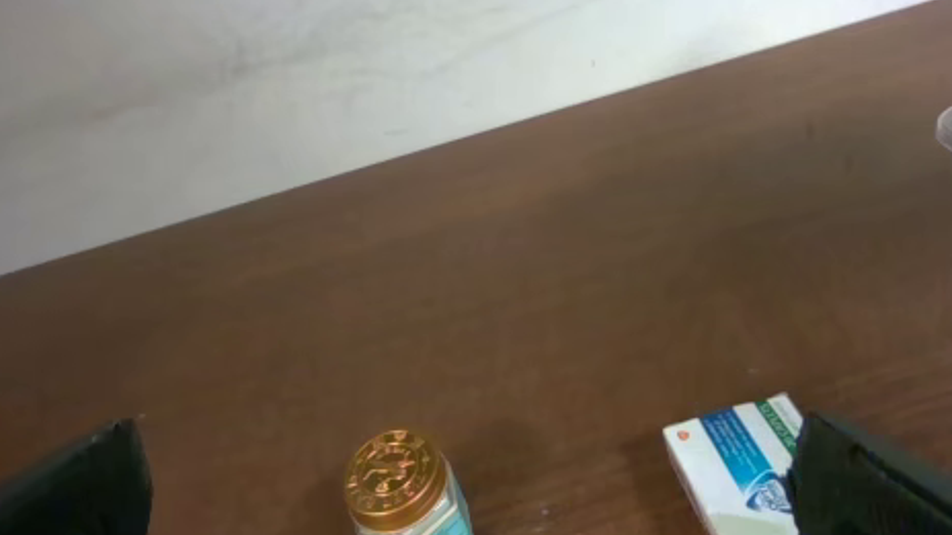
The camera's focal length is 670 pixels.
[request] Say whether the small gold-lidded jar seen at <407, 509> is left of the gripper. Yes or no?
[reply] yes
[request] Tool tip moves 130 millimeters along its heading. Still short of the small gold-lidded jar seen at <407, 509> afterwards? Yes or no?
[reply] no
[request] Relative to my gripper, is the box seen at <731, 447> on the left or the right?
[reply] right
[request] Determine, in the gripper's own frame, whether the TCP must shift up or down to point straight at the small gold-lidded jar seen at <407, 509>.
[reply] down
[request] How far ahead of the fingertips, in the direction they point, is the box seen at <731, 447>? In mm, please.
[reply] 112 millimeters
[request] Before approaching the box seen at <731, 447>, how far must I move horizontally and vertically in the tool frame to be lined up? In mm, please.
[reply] right: 95 millimeters, down: 113 millimeters
